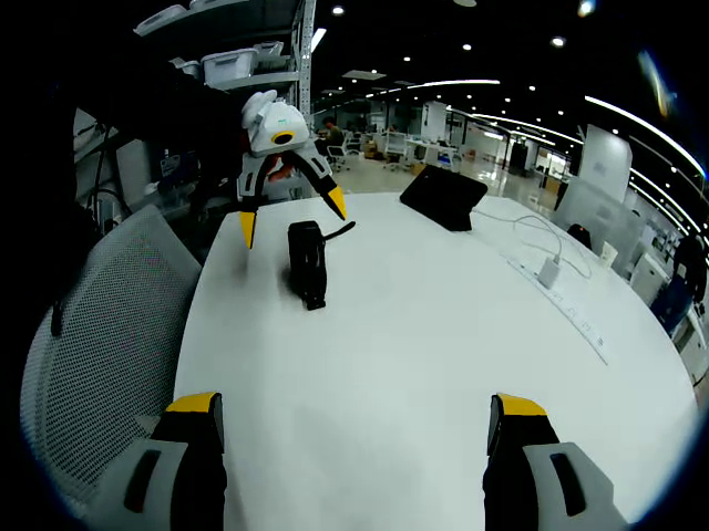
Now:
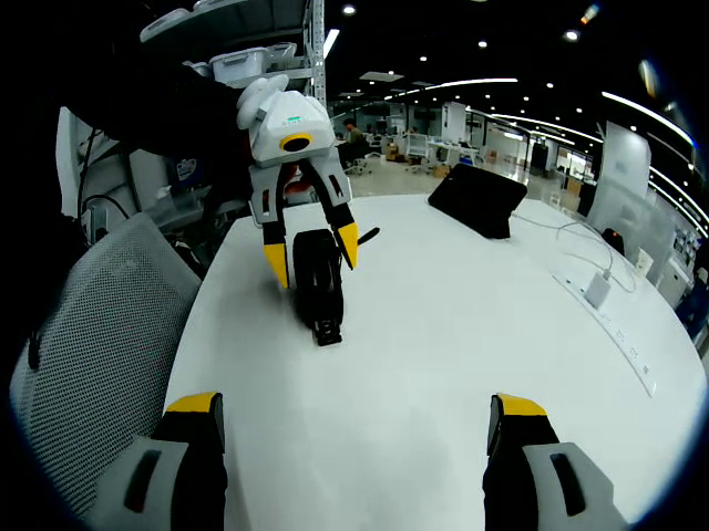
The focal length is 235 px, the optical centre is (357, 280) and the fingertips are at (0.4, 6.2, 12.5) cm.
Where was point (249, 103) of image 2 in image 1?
[250, 111]
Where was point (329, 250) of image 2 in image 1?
[316, 237]
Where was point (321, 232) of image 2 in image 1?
[310, 223]
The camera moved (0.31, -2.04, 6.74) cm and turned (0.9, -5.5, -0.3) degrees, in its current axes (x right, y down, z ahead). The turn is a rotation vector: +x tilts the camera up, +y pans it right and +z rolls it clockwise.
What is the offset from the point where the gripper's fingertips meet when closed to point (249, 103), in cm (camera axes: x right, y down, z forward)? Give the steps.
Match in image 1: (250, 111)
Lens distortion: too large to triangulate
Estimated depth ≈ 14.3 cm
Right of the camera ≈ -9.2 cm
Down from the camera ≈ -15.3 cm
Offset = (right, down, depth) − fingertips = (-9.2, -15.3, 14.3) − (0.4, 6.2, 12.5) = (-9.6, -21.5, 1.8) cm
Is that point where the fingertips would close? no
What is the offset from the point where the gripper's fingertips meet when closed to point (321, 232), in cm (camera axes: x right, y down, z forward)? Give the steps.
Match in image 1: (310, 223)
Lens distortion: too large to triangulate
Estimated depth ≈ 23.9 cm
Right of the camera = (x − centre x) × depth ÷ focal length = (321 − 357) × 23.9 ÷ 235 = -3.7 cm
Down from the camera = (y − centre y) × depth ÷ focal length = (232 − 280) × 23.9 ÷ 235 = -4.9 cm
Offset = (right, down, depth) − fingertips = (-3.7, -4.9, 23.9) − (0.4, 6.2, 12.5) = (-4.1, -11.1, 11.4) cm
Is that point where the fingertips would close? no
